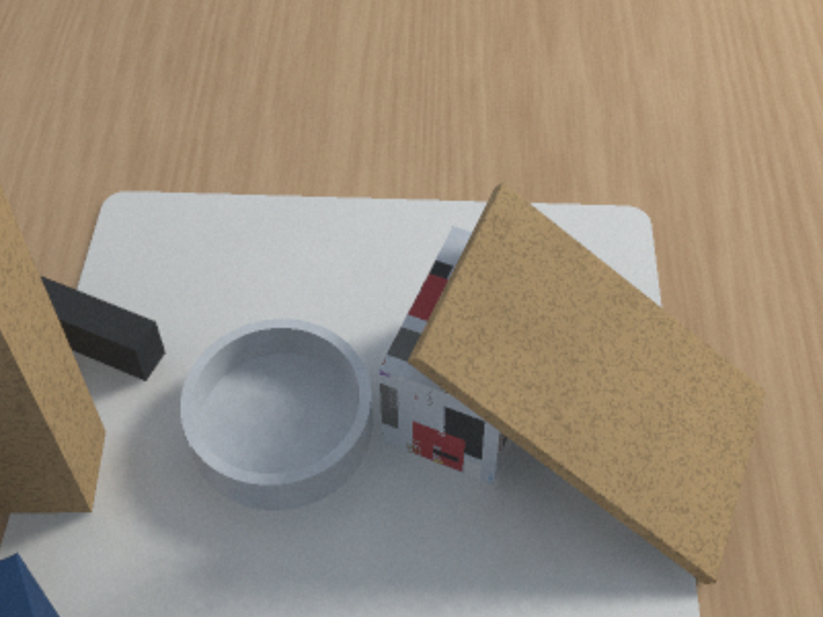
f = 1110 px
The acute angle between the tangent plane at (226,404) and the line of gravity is 90°.
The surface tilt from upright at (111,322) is 90°.
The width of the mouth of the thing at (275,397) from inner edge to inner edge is 66 millimetres.
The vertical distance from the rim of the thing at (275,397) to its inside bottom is 19 millimetres.
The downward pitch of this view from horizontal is 54°.
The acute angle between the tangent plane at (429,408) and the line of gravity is 0°.
